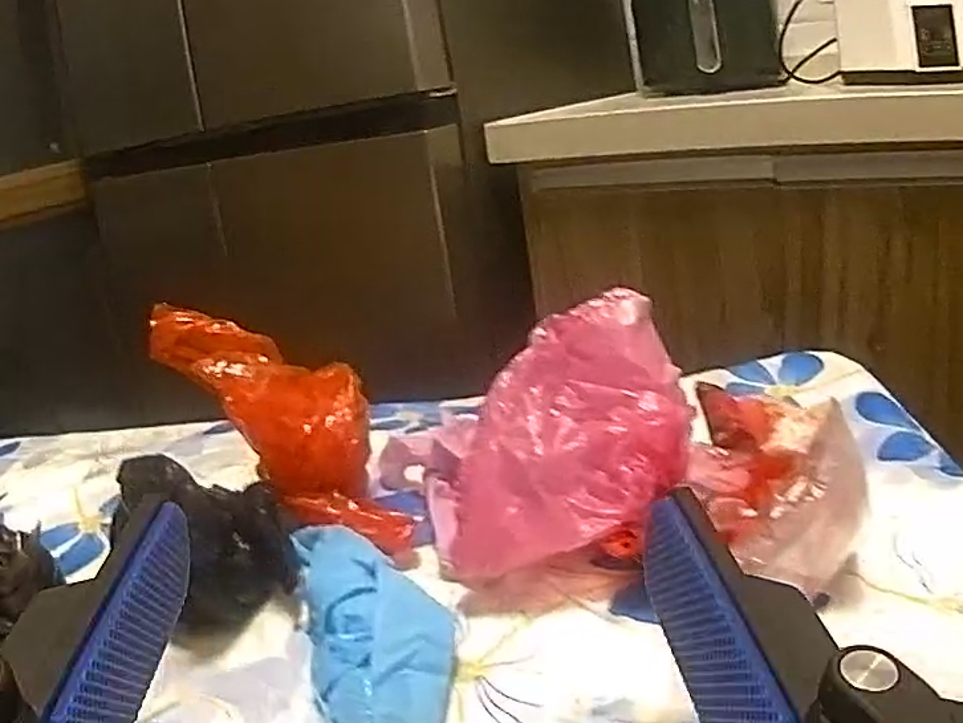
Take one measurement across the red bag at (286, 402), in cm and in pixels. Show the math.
Actual size ≈ 13.9 cm
Endpoints: (211, 315), (410, 546)
Apparent size = √((410 - 211)² + (546 - 315)²) = 305 px
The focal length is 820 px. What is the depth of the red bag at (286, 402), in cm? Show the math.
Distance from the camera = focal length · actual size / apparent size = 820 · 13.9 / 305 = 37.4 cm
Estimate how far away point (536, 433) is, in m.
0.310
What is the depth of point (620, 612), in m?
0.290
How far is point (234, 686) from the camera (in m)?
0.285
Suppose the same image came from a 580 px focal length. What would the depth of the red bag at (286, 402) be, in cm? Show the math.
Distance from the camera = focal length · actual size / apparent size = 580 · 13.9 / 305 = 26.4 cm
